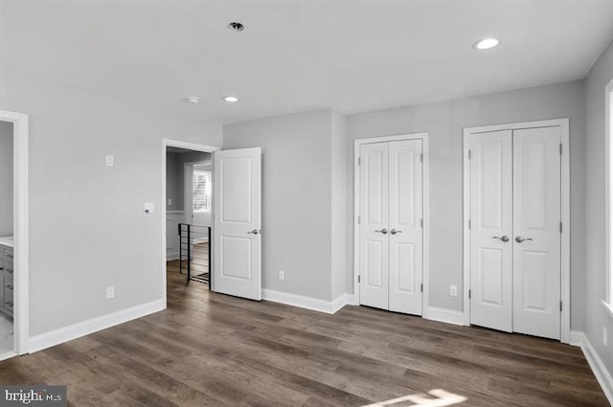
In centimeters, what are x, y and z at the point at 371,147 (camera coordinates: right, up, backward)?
(79, 68, -409)

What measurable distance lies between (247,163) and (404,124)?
2049 millimetres

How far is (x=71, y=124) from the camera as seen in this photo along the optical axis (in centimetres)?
322

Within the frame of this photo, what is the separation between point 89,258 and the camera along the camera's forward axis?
3.37 meters

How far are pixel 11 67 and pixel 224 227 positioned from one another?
275 cm

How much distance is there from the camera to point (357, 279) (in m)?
4.23

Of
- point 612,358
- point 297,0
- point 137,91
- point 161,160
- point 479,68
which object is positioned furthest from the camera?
point 161,160

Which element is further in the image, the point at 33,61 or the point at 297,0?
the point at 33,61

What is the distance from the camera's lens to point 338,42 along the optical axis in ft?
7.58

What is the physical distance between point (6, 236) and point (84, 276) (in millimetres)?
1540

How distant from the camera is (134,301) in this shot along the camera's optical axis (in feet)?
12.4

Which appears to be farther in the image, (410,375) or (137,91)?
(137,91)

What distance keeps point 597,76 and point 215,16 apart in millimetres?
2883

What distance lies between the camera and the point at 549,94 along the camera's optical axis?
10.3ft

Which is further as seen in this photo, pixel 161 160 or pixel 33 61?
pixel 161 160

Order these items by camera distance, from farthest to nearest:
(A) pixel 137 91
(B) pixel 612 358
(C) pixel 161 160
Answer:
(C) pixel 161 160 → (A) pixel 137 91 → (B) pixel 612 358

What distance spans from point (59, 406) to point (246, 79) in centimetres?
281

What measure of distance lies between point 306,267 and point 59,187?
2690 mm

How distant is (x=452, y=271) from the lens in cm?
364

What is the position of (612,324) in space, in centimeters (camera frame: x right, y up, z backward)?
(207, -81, -225)

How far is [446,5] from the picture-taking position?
187 centimetres

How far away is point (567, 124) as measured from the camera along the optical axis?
307cm

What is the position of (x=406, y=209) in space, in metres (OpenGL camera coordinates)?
(1.16, -0.07, -3.88)
